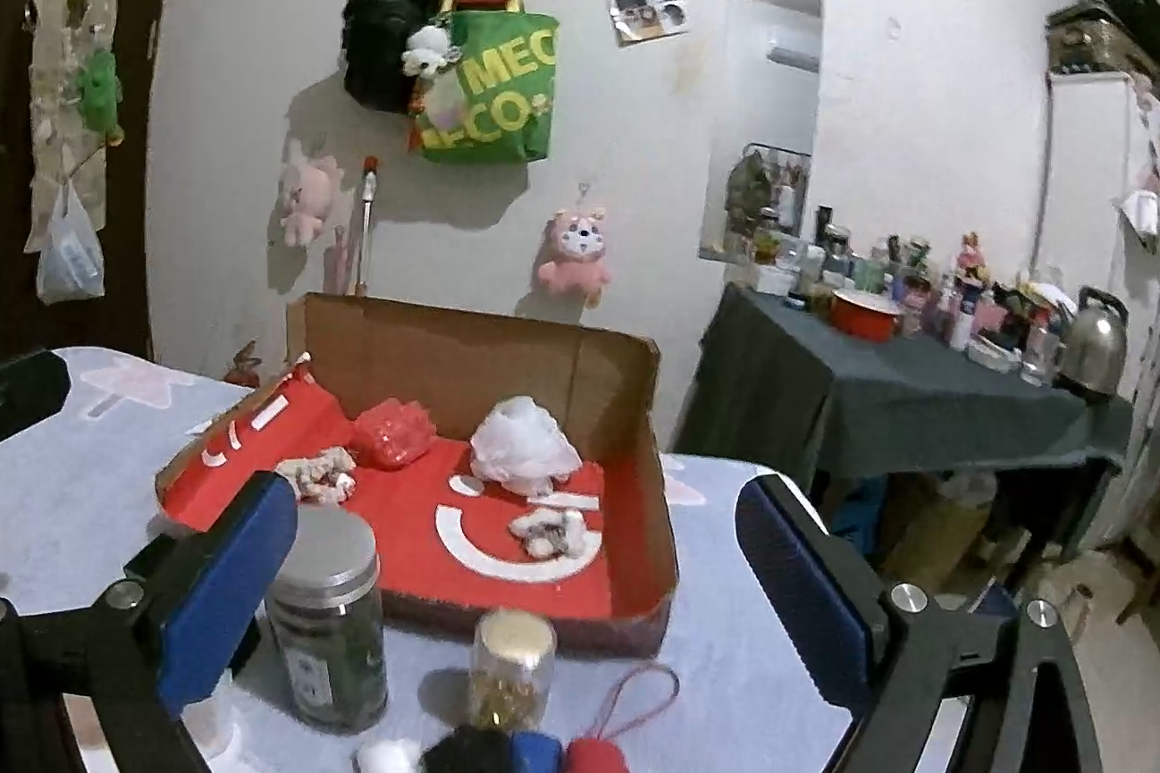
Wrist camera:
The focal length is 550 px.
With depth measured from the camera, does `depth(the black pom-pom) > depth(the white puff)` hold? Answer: no
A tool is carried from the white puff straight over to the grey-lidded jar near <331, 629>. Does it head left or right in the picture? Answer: left
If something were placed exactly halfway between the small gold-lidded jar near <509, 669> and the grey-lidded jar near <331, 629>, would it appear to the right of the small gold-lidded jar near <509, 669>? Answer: no
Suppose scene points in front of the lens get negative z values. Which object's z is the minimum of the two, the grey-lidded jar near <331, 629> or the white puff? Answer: the white puff
